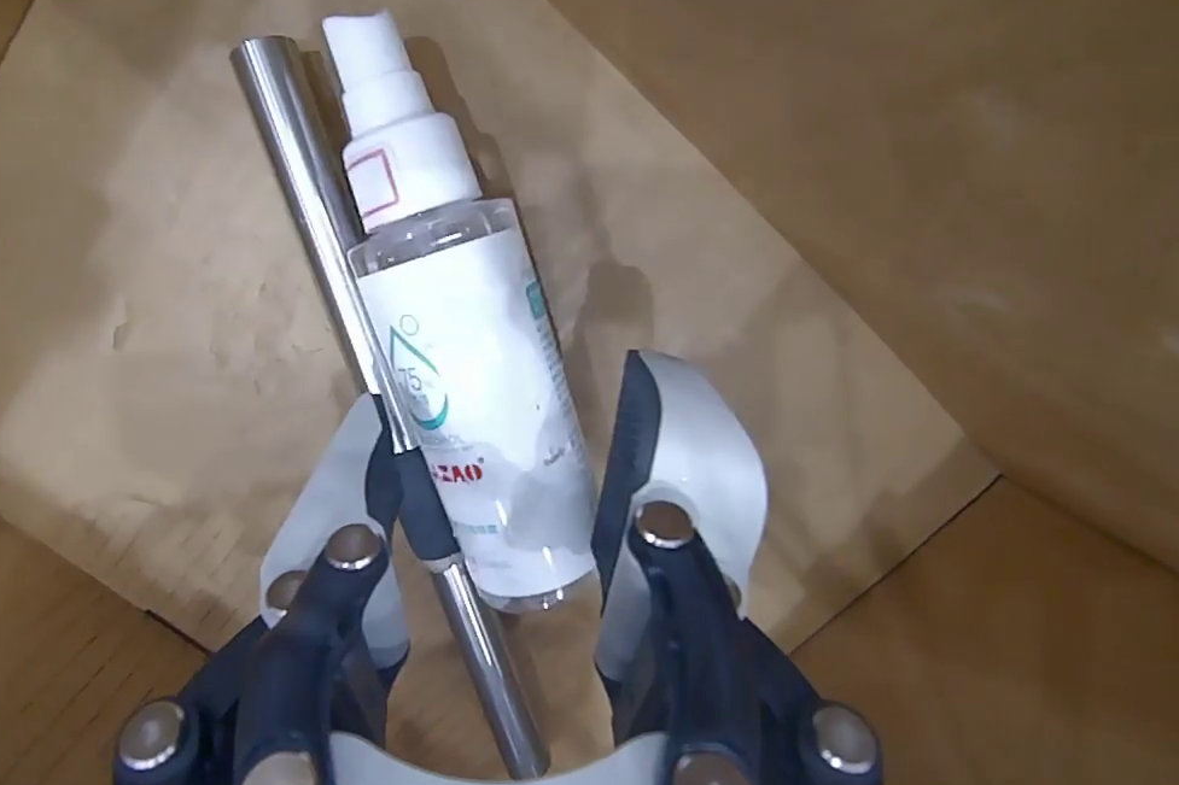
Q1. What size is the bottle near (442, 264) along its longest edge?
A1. Approx. 14.6 centimetres

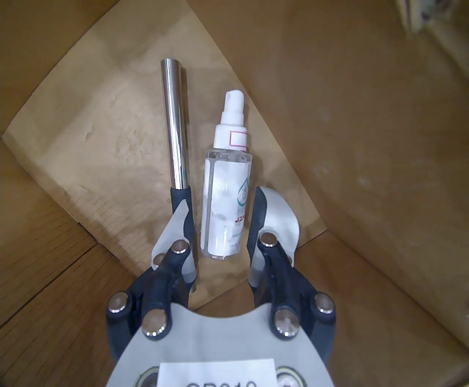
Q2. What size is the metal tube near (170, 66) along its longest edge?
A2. Approx. 11.4 centimetres

